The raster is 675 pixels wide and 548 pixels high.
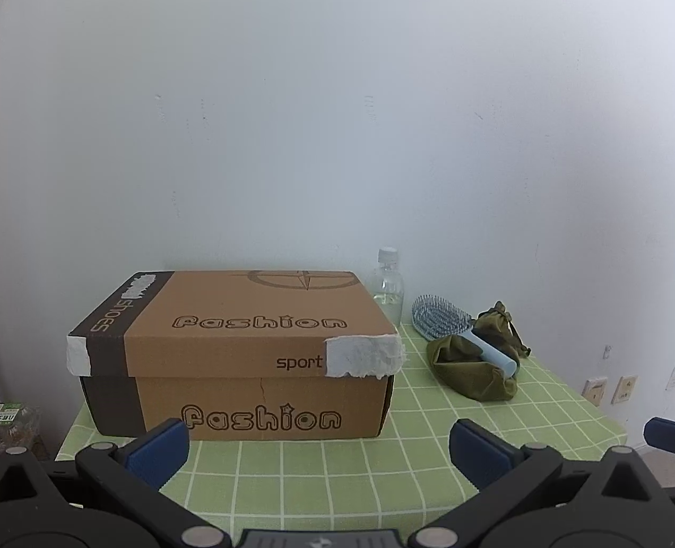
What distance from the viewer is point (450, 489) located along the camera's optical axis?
0.30 meters

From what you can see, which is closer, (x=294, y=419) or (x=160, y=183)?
(x=294, y=419)

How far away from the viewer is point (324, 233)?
2.010ft

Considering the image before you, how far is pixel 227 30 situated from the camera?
19.57 inches

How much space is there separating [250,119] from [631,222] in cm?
83.0

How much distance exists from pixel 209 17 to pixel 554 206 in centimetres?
67.9

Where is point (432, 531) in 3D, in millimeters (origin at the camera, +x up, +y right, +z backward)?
(-44, 17, -57)

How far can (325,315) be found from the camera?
0.38 meters

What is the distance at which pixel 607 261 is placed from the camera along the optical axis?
29.24 inches

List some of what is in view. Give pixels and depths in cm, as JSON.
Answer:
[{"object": "closed shoe box", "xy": [235, 362], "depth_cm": 32.4}]

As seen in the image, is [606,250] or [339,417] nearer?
[339,417]

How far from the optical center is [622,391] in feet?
2.90

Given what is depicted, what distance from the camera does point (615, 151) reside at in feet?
2.21

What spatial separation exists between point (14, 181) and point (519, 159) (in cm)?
86.6

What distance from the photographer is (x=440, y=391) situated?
1.537 feet

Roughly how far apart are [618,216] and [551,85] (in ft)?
1.08

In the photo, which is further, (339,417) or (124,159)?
(124,159)

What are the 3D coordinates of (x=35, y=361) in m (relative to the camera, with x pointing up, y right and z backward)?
(-0.141, -0.557, -0.562)
